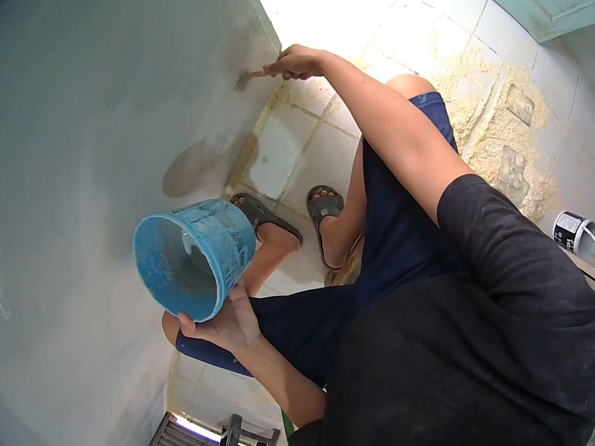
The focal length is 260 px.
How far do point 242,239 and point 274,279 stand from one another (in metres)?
0.608

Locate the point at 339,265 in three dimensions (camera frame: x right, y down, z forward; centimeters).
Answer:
(11.0, 11.2, 65.7)

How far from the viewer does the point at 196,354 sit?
379 millimetres

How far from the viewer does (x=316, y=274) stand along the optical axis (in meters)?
0.883

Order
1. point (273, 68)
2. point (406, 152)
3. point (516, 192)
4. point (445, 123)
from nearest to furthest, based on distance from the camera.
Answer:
1. point (406, 152)
2. point (445, 123)
3. point (273, 68)
4. point (516, 192)

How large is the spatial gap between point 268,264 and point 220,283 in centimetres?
38.8

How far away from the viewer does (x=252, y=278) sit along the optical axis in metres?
0.597

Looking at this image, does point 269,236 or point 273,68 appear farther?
point 269,236

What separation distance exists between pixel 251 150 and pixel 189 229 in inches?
23.74

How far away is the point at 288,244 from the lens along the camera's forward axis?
77.2cm

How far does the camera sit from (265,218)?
2.610 feet

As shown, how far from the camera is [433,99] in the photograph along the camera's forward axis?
0.324 m

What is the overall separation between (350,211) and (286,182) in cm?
30.3

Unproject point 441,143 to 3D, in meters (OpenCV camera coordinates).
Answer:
(0.172, -0.097, 0.264)

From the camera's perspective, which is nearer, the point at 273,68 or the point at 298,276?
the point at 273,68

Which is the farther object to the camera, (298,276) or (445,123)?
(298,276)

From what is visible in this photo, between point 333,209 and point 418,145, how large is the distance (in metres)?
0.466

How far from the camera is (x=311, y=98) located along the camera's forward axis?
726 mm

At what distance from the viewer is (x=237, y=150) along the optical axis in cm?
77.3

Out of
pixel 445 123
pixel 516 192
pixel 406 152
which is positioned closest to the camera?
pixel 406 152

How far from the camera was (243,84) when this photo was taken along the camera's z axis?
501 mm

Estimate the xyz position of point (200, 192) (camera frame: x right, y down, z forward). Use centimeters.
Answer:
(-26.4, -8.3, 65.6)

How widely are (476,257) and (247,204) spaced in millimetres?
699
